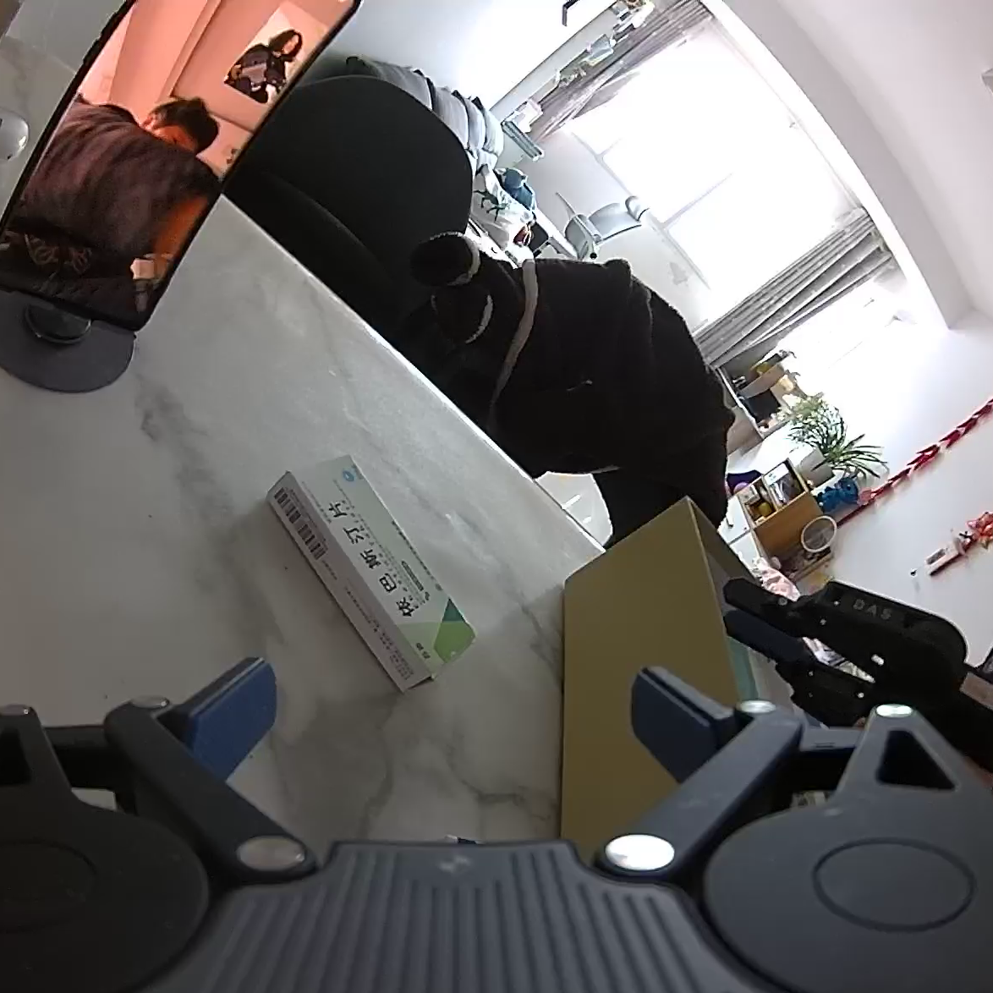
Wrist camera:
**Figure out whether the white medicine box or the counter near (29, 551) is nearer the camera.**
the counter

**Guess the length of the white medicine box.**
11.3cm

